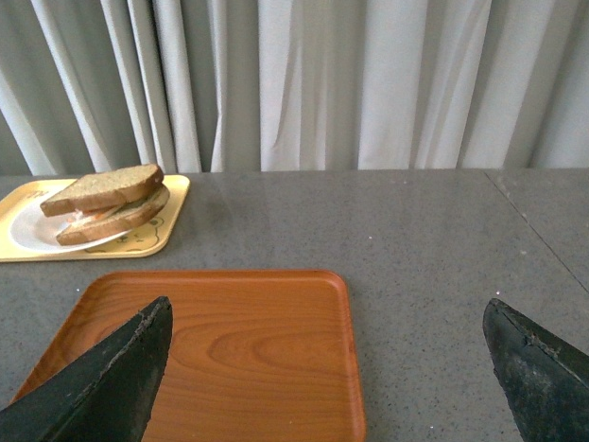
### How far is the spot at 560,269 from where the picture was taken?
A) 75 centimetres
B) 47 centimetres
B)

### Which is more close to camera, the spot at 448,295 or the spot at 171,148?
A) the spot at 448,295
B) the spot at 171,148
A)

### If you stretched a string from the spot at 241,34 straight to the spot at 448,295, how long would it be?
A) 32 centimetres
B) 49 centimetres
B)

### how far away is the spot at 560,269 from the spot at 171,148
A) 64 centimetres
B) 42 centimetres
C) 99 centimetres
A)

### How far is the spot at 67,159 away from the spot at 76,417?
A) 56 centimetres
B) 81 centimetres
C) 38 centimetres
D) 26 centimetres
B)

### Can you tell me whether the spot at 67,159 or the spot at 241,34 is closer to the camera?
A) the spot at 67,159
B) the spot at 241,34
B)

